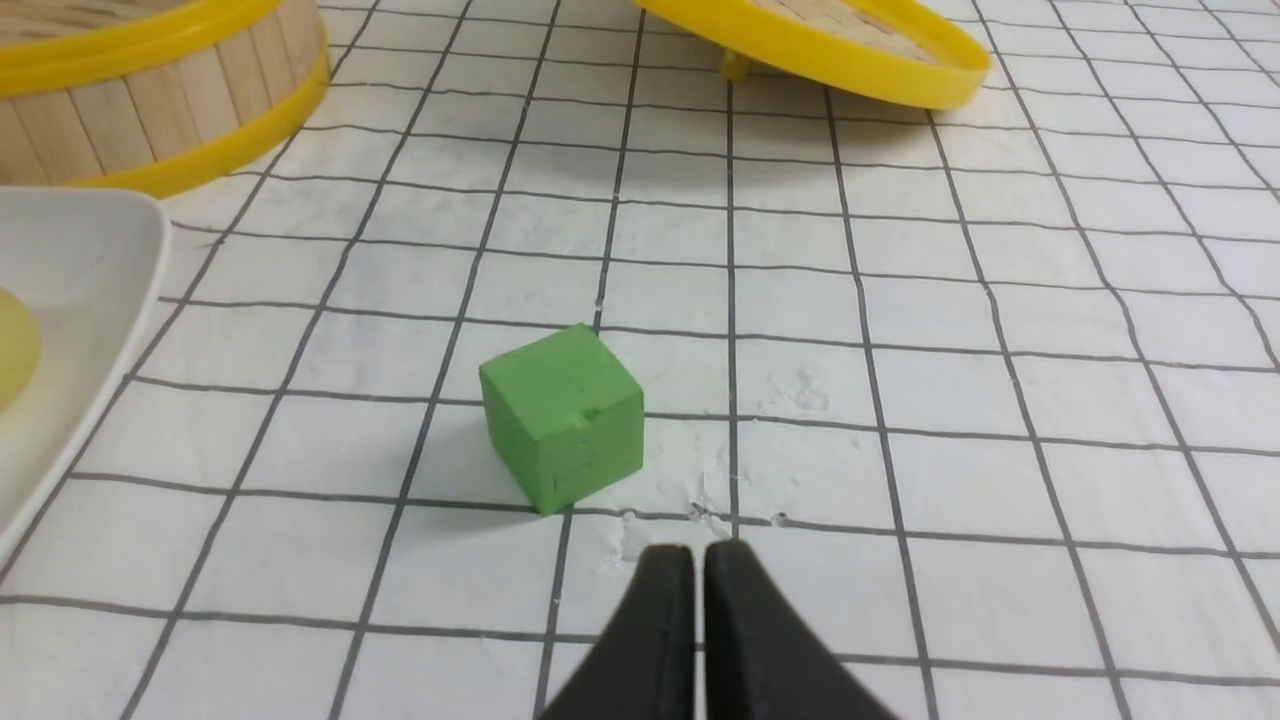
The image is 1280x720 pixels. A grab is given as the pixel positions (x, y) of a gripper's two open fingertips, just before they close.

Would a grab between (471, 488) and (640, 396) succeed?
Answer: Yes

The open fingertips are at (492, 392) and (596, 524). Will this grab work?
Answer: Yes

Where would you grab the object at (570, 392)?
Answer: [[463, 411], [667, 489]]

